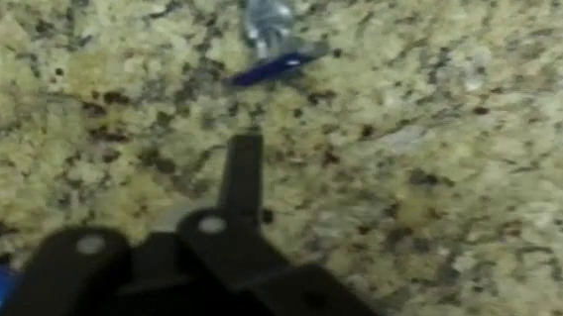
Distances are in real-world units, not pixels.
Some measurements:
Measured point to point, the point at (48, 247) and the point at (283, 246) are 177 mm apart.
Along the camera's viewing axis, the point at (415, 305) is 308 mm out.
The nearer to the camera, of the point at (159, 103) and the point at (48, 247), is the point at (48, 247).
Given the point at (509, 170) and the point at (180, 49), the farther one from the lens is the point at (509, 170).
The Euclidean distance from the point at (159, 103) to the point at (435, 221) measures 122 mm.
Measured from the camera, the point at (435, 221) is 297 mm away.
